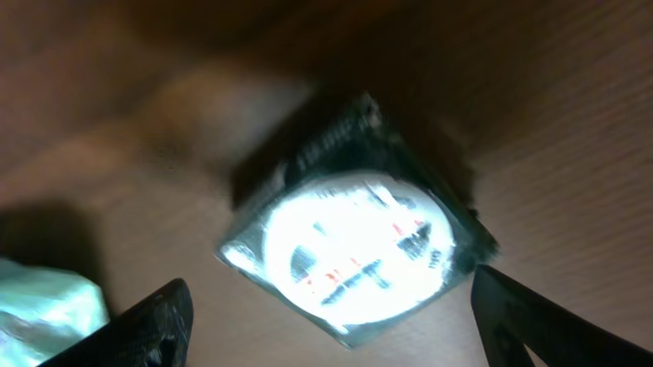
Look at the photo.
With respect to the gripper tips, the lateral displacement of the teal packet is 10 mm to the right.
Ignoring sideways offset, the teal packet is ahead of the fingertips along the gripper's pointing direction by 8 mm.
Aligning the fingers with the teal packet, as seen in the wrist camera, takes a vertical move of 17 mm up.
